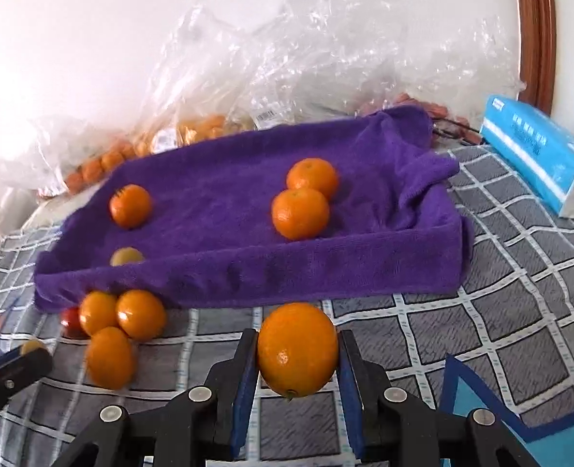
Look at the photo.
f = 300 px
Guess how far pixel [432, 38] is from the lens. Reply in plain English.
Looks like 37.3 cm.
So which is further, pixel [244, 271] or pixel [387, 135]? Reply in plain English.
pixel [387, 135]
What is the distance between the camera and pixel [300, 449]? Reply in plain English.
About 10.5 cm.
ok so pixel [198, 370] and pixel [514, 243], which one is further away from the camera in this shot
Reply in plain English.
It would be pixel [514, 243].
Tell me how far into the scene pixel [500, 321] sits, measured from the camera. Reply in plain English.
Somewhere near 12.9 cm.
Please compute the straight-line distance between pixel [500, 321] and pixel [387, 135]. Reply in plain English.
Around 20.3 cm, point to point.
Calculate the distance from pixel [514, 243] to pixel [198, 370]. Reply in plain English.
Close to 22.9 cm.
